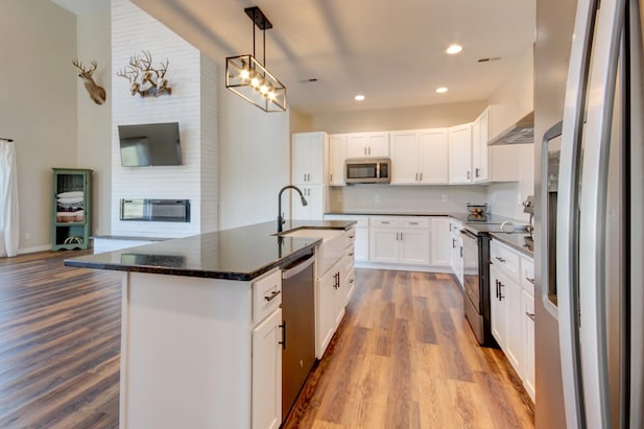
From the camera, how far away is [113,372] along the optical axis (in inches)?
81.1

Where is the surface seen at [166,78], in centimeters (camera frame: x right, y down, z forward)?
(-289, -253, 577)

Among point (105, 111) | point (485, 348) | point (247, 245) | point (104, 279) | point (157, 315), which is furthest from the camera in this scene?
point (105, 111)

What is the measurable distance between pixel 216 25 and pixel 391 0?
1470mm

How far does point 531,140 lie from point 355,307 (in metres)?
2.37

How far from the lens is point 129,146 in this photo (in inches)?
231

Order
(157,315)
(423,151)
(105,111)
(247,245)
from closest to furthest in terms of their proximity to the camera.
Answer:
(157,315) < (247,245) < (423,151) < (105,111)

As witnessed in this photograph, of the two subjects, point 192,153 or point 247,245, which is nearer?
point 247,245

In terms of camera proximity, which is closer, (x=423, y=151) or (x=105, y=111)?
(x=423, y=151)

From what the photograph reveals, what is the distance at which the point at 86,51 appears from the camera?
23.2 ft

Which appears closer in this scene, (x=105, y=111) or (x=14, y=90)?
(x=14, y=90)

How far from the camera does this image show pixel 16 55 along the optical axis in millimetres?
5922

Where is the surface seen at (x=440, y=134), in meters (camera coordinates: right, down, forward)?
(1.91, -1.29, 4.95)

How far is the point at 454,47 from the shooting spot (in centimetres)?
311

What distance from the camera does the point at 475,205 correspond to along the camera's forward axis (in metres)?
4.88

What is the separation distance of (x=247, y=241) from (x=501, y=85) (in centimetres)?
413

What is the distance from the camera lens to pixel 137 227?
6.04 m

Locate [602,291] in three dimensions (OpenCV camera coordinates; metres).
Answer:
(0.39, 0.11, 0.43)

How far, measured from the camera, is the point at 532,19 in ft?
8.42

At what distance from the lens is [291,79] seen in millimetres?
3960

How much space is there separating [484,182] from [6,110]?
27.4 feet

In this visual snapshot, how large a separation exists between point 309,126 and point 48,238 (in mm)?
6064

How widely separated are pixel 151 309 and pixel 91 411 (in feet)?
3.02
